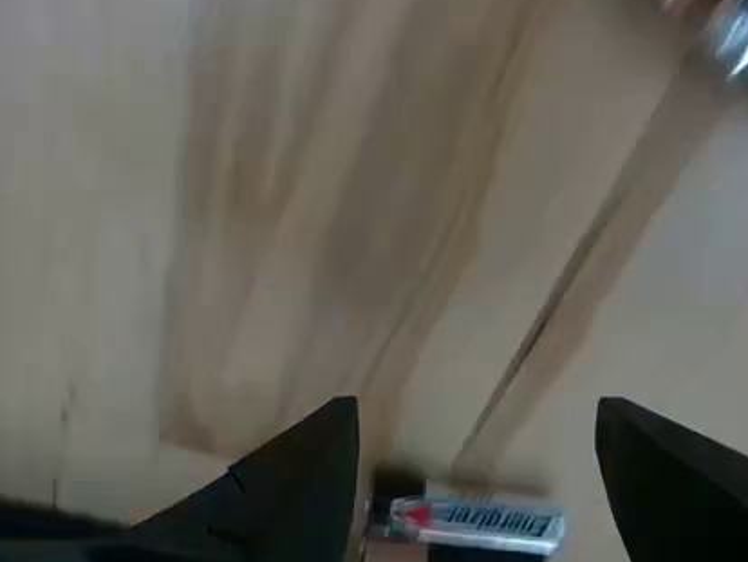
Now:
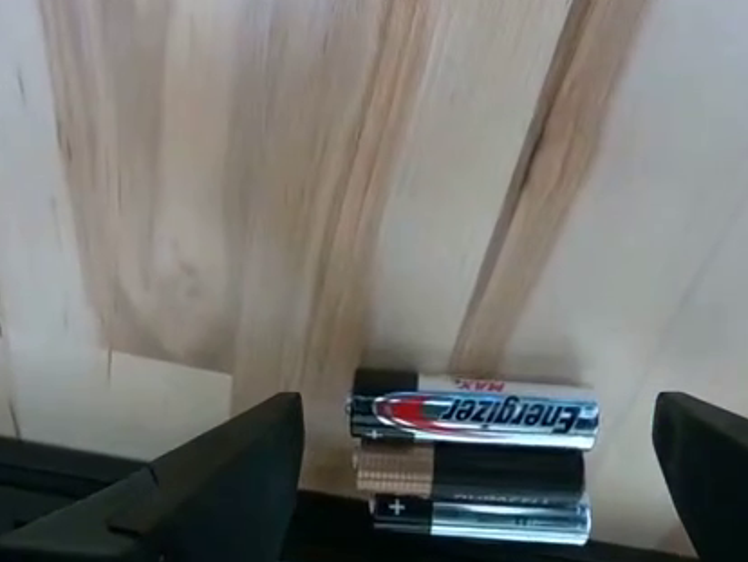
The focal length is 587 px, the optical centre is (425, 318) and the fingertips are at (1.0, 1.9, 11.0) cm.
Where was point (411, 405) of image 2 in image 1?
[419, 510]
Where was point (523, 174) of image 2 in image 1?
[527, 346]
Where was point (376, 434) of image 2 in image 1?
[387, 531]
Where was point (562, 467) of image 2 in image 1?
out of view
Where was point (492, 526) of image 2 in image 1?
out of view
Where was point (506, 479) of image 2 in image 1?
out of view
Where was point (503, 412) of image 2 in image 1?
[492, 518]
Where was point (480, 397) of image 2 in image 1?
[475, 504]
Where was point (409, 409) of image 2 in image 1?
[418, 513]
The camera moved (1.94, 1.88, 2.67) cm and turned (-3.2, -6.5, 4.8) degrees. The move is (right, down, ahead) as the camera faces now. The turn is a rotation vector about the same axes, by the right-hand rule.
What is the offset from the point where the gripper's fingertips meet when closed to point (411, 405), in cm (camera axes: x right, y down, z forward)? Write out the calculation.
Match in image 1: (419, 510)
Lens distortion: small
Corrected for the turn = (419, 510) rotated by (3.2, 6.5, -4.8) degrees = (500, 473)
Shift in x = 500 - 411 = 89 px
Pixels from centre = 500 - 425 = 75 px
Depth = (focal length * move right - pixels from centre * move ahead) / shift = (587 * 1.94 - 75 * 2.67) / 89 = (1138.78 - 200.25) / 89 = 938.53 / 89 = 10.5 cm
Right of the camera = (x - centre x) * depth / focal length = (411 - 425) * 10.5 / 587 = -0.3 cm
Down from the camera = (y - centre y) * depth / focal length = (405 - 318) * 10.5 / 587 = 1.6 cm
Offset = (right, down, depth) - fingertips = (-0.3, 1.6, 10.5) - (1.0, 1.9, 11.0) = (-1.3, -0.3, -0.5) cm
Would the fingertips close on that exact spot? yes
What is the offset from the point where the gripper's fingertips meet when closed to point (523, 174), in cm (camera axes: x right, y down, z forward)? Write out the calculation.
Match in image 1: (527, 346)
Lens distortion: small
Corrected for the turn = (527, 346) rotated by (3.2, 6.5, -4.8) degrees = (598, 302)
Shift in y = 302 - 174 = 128 px
Pixels from centre = 302 - 318 = -16 px
Depth = (focal length * move down - pixels from centre * move ahead) / shift = (587 * 1.88 - (-16) * 2.67) / 128 = (1103.56 - (-42.72)) / 128 = 1146.28 / 128 = 9.0 cm
Right of the camera = (x - centre x) * depth / focal length = (523 - 425) * 9.0 / 587 = 1.5 cm
Down from the camera = (y - centre y) * depth / focal length = (174 - 318) * 9.0 / 587 = -2.2 cm
Offset = (right, down, depth) - fingertips = (1.5, -2.2, 9.0) - (1.0, 1.9, 11.0) = (0.5, -4.1, -2.0) cm
Would the fingertips close on that exact spot? no
